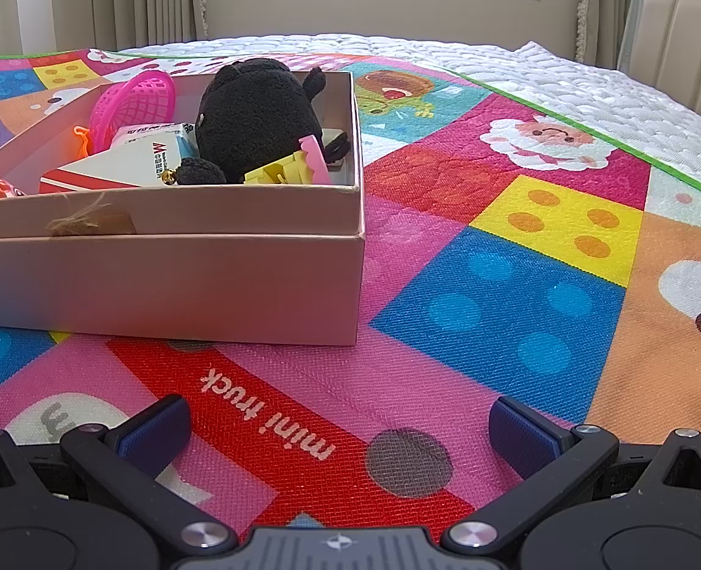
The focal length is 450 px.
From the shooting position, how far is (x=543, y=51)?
1.041 m

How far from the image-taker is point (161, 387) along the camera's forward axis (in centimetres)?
15.3

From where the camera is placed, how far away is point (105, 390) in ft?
0.492

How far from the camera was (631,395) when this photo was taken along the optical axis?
0.475 feet

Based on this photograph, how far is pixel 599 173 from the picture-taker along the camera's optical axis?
1.002ft

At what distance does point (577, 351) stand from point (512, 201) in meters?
0.132

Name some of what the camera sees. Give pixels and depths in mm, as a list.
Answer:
- mat (516, 271): 211 mm

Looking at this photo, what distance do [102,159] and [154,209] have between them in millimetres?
104

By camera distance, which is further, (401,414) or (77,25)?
(77,25)

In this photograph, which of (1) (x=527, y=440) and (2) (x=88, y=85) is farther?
(2) (x=88, y=85)

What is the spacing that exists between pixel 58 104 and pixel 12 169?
444mm

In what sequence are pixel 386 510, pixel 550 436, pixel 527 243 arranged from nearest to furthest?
pixel 550 436, pixel 386 510, pixel 527 243

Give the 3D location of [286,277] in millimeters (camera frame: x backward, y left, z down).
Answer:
(-152, 21, -2)

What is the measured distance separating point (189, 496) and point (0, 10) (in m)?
1.641

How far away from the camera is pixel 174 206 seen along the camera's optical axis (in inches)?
5.35

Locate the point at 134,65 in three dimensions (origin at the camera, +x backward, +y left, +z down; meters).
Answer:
(-0.658, 0.370, -0.381)

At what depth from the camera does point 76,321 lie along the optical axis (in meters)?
0.165

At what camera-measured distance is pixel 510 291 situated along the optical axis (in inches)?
7.82
